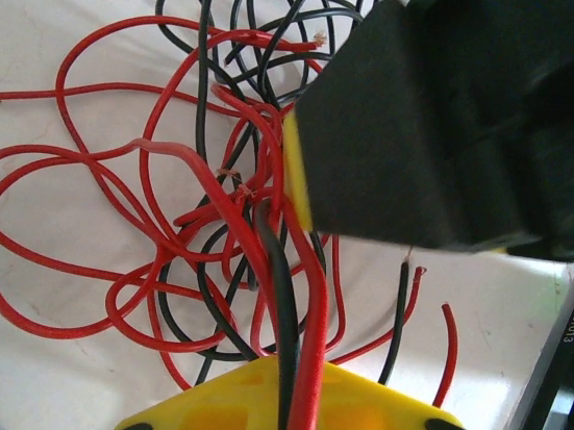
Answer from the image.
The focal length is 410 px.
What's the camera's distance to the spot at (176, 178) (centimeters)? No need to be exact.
20 centimeters

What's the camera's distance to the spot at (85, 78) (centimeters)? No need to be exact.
20 centimeters

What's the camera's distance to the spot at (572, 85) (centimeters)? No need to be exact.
7 centimeters

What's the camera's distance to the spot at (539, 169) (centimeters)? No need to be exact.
8 centimeters

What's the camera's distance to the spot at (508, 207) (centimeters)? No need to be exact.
7 centimeters

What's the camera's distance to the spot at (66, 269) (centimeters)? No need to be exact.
17 centimeters

